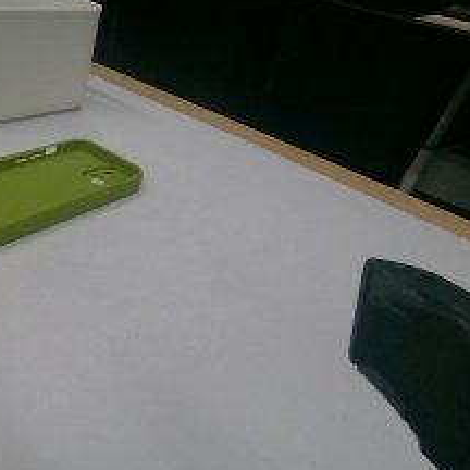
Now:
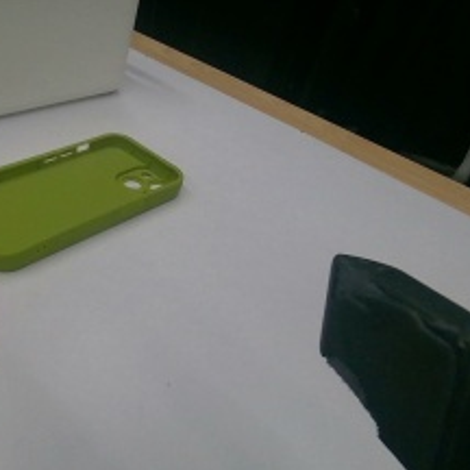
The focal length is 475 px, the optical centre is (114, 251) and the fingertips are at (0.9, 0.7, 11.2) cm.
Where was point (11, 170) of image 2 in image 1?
out of view
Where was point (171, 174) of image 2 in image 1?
[131, 171]
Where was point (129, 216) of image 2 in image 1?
[96, 205]
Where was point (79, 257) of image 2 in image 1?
[52, 238]
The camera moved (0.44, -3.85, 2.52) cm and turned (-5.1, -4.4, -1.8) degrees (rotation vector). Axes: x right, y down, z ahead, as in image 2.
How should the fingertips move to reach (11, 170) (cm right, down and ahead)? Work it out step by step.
Match in image 1: out of view, so can't triangulate
Depth by eye: about 30.7 cm
Right of the camera = (x - centre x) * depth / focal length = (11 - 114) * 30.7 / 475 = -6.7 cm
Down from the camera = (y - centre y) * depth / focal length = (170 - 251) * 30.7 / 475 = -5.2 cm
From the fingertips = (right, down, depth) - fingertips = (-6.7, -5.2, 30.7) - (0.9, 0.7, 11.2) = (-7.6, -5.9, 19.5) cm
Between the fingers? no
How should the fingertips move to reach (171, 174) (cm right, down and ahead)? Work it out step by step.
Match in image 1: (131, 171)
Lens distortion: small
Without the rotation = (131, 171) rotated by (5.1, 4.4, 1.8) degrees = (172, 127)
Shift in y = 127 - 174 = -47 px
Pixels from centre = 127 - 251 = -124 px
Depth = (focal length * move down - pixels from centre * move ahead) / shift = (475 * (-3.85) - (-124) * 2.52) / (-47) = (-1828.75 - (-312.48)) / (-47) = -1516.27 / (-47) = 32.3 cm
Right of the camera = (x - centre x) * depth / focal length = (171 - 114) * 32.3 / 475 = 3.9 cm
Down from the camera = (y - centre y) * depth / focal length = (174 - 251) * 32.3 / 475 = -5.2 cm
From the fingertips = (right, down, depth) - fingertips = (3.9, -5.2, 32.3) - (0.9, 0.7, 11.2) = (3.0, -5.9, 21.1) cm
Between the fingers? no
